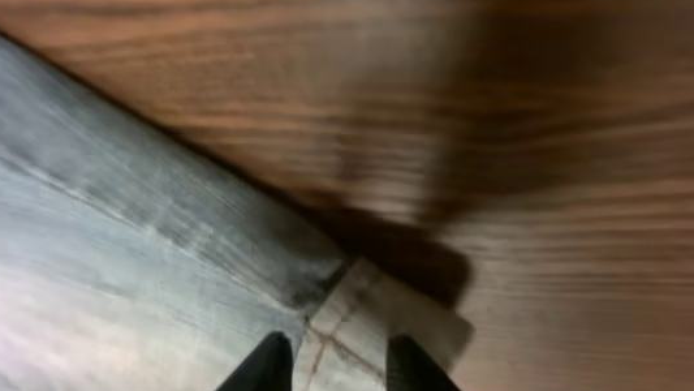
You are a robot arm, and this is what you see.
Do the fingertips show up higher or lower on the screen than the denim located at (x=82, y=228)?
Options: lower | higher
lower
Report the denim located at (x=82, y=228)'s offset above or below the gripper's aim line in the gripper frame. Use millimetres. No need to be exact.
Up: 6 millimeters.
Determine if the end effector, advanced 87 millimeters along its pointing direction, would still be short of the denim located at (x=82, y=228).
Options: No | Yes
No
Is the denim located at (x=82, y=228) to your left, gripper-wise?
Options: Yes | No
Yes
